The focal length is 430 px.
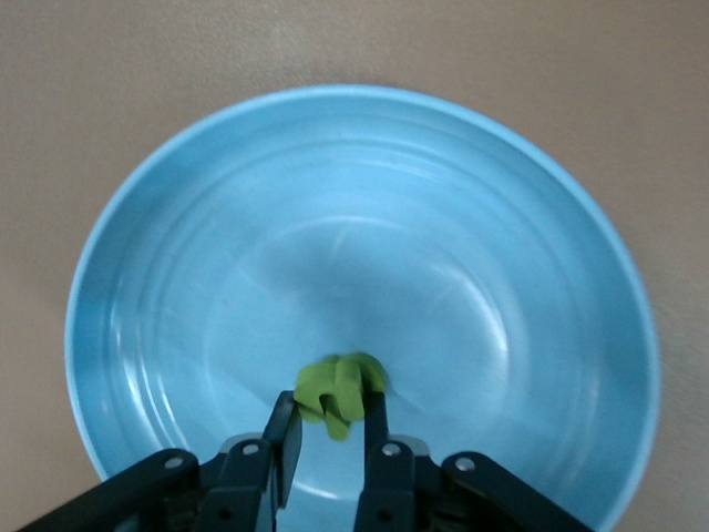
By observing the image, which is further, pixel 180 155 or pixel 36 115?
pixel 36 115

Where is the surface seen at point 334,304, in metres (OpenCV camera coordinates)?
(-0.009, 0.012, 0.159)

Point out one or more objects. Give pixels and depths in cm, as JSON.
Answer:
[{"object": "blue plate", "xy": [199, 222], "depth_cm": 15.1}, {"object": "green letter", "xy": [338, 391], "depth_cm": 14.5}]

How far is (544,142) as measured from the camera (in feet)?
0.48

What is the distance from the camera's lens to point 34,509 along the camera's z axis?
201 millimetres

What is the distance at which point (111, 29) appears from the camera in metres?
0.15

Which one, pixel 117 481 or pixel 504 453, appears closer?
pixel 117 481

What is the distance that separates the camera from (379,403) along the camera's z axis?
0.15 m

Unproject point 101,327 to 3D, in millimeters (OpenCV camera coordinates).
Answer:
(-93, 21, 155)

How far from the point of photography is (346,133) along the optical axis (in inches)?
5.41

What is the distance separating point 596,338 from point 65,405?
21.6 centimetres

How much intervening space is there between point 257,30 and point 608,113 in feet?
0.40

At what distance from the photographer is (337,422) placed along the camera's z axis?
0.502 ft

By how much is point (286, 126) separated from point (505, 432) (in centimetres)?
13.5

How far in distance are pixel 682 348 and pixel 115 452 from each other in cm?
21.7

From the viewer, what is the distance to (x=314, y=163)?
0.14m

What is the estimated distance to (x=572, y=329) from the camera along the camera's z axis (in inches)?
5.74

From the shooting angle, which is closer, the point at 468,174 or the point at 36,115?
the point at 468,174
